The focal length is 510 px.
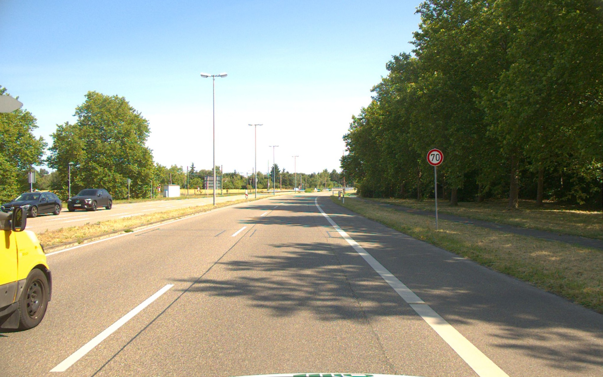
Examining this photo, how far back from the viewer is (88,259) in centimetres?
1088

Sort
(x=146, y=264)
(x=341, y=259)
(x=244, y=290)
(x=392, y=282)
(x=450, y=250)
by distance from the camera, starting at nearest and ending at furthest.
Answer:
(x=244, y=290) → (x=392, y=282) → (x=146, y=264) → (x=341, y=259) → (x=450, y=250)

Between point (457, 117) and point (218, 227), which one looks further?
point (457, 117)

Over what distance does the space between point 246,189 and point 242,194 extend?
893mm

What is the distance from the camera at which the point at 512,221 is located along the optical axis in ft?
79.6

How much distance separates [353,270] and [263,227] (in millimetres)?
10882

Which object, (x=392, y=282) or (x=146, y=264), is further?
(x=146, y=264)

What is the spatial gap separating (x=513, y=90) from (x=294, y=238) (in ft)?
44.5

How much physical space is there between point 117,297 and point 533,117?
20.7m

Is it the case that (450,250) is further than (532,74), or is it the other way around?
(532,74)

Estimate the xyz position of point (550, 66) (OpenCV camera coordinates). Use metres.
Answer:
(10.50, -4.86, 21.82)

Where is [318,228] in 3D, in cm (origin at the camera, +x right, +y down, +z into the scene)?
(47, 160, 1960)

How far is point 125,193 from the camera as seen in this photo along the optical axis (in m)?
76.4

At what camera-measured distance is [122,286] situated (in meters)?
8.05

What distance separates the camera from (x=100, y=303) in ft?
22.5

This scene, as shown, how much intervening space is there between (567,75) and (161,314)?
67.5 ft

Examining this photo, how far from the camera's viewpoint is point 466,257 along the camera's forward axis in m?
11.8

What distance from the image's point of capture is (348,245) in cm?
1389

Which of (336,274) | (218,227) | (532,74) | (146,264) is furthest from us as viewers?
(532,74)

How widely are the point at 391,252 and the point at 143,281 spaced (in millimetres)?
6316

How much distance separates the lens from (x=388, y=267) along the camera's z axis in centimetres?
1021

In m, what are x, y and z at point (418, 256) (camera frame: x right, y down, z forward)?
(2.63, 1.58, 11.92)

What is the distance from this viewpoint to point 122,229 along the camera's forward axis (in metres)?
17.4
